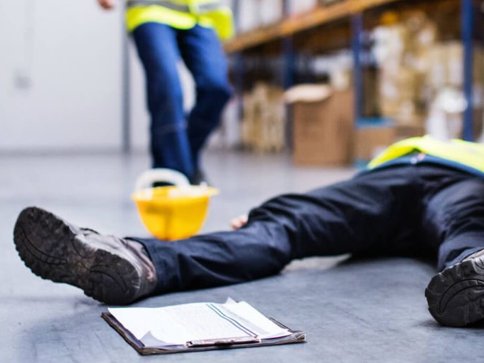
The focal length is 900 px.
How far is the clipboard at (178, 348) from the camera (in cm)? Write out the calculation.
Edges: (102, 319), (305, 339)
True span ≈ 35.4 cm
Span in pixels = √((305 − 102)² + (339 − 319)²) = 204 px
Distance = focal length × true span ÷ span in pixels = 900 × 35.4 ÷ 204 = 156.2 cm
